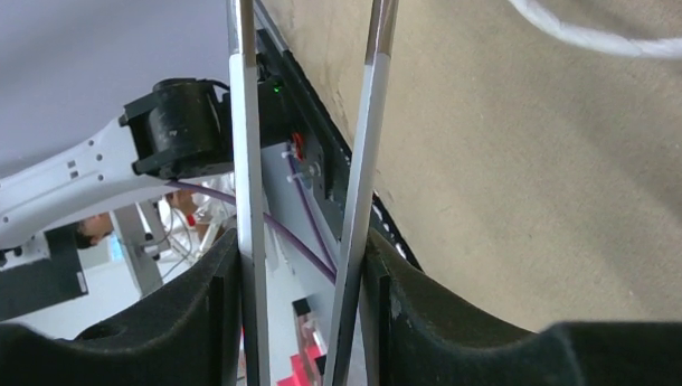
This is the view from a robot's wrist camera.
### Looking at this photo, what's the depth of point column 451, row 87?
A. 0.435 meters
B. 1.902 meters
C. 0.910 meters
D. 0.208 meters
D.

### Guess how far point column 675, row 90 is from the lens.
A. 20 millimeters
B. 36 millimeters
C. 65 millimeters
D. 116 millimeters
D.

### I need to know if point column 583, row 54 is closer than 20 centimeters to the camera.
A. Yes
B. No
A.

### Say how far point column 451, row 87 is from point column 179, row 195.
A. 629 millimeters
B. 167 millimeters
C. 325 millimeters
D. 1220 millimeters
D.

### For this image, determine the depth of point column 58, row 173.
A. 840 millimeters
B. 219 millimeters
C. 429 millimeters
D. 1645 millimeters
C.

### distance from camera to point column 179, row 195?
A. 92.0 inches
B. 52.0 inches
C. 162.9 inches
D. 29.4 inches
B.

